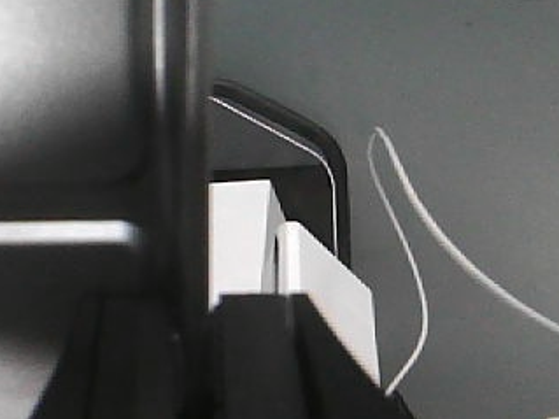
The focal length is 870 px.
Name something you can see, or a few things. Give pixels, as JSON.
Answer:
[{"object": "white cable", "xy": [475, 274]}]

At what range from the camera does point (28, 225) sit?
128 mm

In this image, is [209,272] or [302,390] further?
[209,272]

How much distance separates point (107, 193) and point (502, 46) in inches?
38.82

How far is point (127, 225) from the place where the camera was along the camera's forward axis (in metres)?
0.128

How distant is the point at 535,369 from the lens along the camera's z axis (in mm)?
1137

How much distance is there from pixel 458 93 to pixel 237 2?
0.288 meters

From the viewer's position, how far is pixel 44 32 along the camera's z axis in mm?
117

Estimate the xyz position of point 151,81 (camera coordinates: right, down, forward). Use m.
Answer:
(-0.018, -0.018, 0.120)

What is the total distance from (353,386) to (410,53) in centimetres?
98.5

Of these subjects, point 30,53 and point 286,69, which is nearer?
point 30,53

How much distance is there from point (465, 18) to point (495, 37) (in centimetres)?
4.2

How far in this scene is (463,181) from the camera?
3.568 feet

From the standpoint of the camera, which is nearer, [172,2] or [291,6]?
[172,2]

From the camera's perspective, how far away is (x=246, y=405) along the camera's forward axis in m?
0.100

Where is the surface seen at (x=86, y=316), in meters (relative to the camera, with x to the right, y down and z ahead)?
(-0.025, 0.014, 0.113)

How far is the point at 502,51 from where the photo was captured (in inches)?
41.41

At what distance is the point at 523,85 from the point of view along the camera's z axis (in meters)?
1.063
